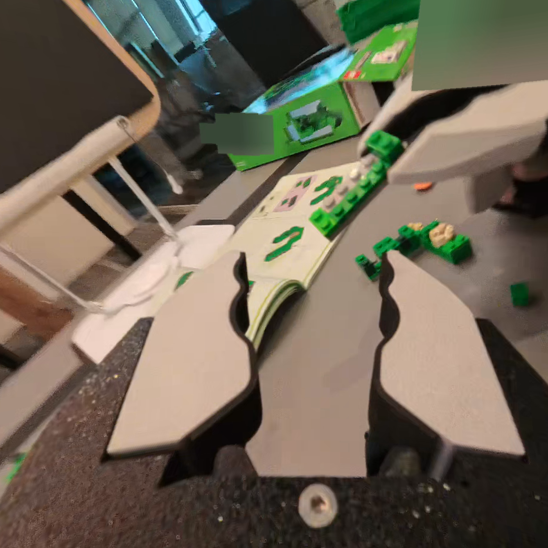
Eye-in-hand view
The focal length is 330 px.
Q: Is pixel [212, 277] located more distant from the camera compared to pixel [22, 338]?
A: no
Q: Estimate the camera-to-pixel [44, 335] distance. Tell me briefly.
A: Somewhere near 2.239 meters.
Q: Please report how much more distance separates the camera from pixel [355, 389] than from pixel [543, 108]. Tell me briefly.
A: That's about 0.082 meters.
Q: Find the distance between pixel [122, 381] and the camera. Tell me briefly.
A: About 0.078 meters from the camera.
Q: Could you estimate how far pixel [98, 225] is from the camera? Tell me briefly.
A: I'd say 1.475 meters.
